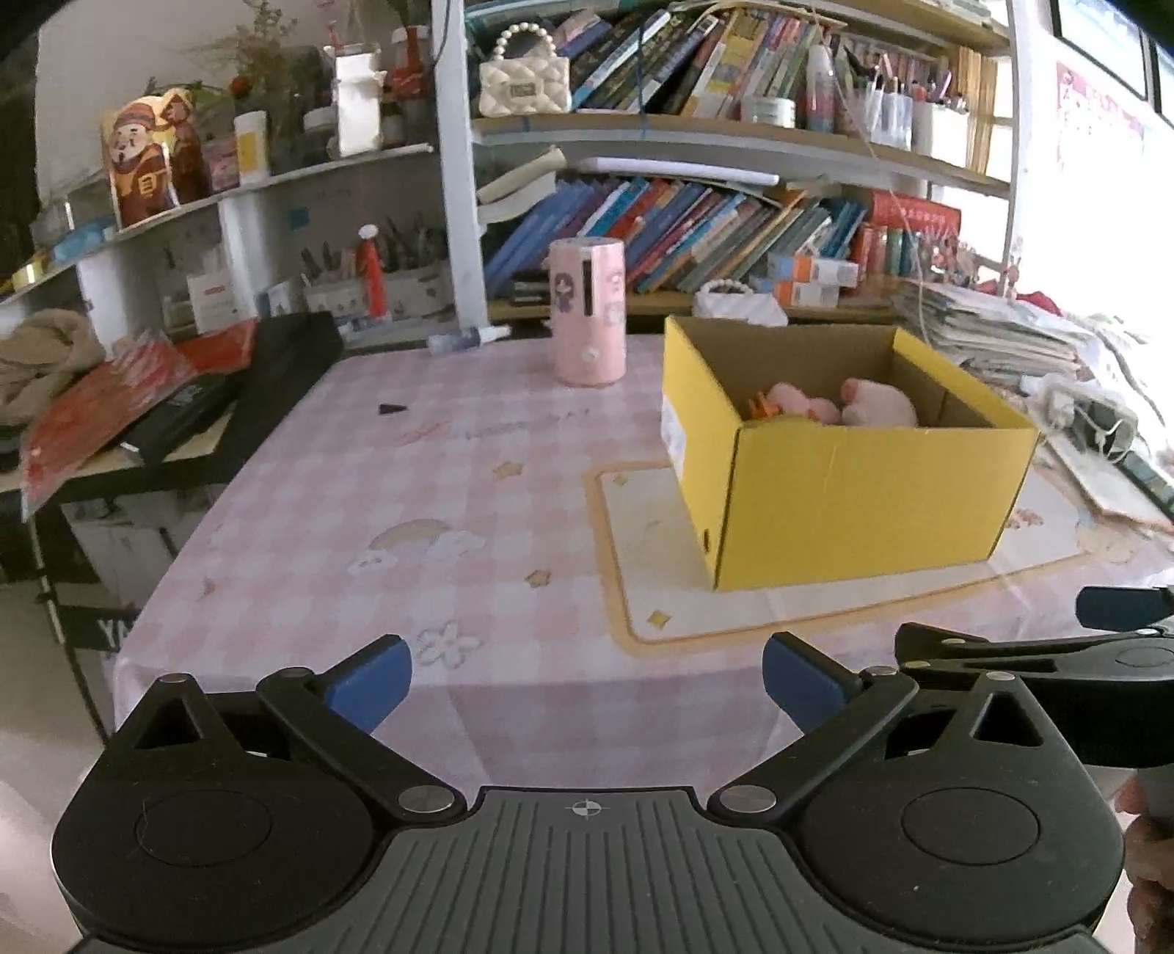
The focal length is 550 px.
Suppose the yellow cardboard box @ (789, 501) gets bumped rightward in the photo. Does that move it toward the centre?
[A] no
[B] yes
A
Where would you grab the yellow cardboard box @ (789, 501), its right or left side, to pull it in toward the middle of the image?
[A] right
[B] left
B
